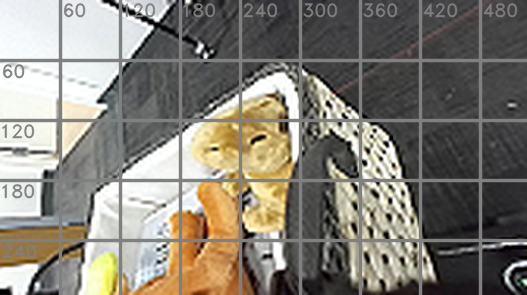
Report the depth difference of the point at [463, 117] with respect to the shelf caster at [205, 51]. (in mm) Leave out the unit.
-669

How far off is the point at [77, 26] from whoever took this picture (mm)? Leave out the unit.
1598

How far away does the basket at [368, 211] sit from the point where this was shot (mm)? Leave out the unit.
156

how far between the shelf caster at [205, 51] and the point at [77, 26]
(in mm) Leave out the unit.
870

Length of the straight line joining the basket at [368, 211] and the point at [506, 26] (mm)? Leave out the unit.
804

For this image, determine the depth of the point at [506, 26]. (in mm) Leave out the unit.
652

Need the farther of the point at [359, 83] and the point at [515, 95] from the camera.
point at [359, 83]

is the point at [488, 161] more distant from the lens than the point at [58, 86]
no

